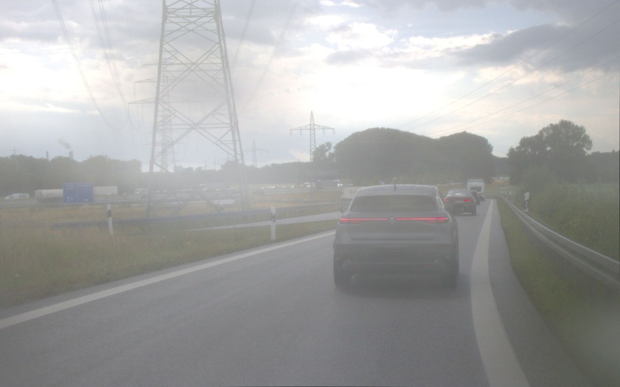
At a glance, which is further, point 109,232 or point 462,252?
point 109,232

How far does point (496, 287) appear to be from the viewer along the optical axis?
16466mm

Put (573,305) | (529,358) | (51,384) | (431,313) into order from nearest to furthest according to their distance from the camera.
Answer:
(51,384), (529,358), (573,305), (431,313)

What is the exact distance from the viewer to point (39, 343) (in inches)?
413

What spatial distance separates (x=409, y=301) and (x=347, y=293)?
837 millimetres

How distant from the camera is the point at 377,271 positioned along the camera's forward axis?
48.4ft

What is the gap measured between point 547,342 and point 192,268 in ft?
33.5

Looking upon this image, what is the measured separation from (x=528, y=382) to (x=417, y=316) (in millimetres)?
6093

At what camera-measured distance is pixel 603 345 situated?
9652 mm

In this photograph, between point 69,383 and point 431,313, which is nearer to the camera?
point 69,383

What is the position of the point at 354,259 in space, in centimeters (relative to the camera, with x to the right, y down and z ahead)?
(63, 93, 1484)

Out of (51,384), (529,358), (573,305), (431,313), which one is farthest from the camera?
(431,313)

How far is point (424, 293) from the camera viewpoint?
48.3 ft

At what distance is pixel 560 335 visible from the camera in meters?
11.2

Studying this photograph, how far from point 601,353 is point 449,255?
491 cm

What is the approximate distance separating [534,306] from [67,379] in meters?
7.10

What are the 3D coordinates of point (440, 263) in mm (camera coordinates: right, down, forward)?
(1753, 971, 14669)

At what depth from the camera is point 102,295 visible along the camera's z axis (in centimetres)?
1493

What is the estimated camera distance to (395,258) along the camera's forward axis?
14.7 metres

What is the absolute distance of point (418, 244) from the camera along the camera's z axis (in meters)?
14.7

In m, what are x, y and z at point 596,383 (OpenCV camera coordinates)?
(2.22, 1.48, 8.50)

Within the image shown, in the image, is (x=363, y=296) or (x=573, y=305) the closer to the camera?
(x=573, y=305)

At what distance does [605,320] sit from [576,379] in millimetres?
3375
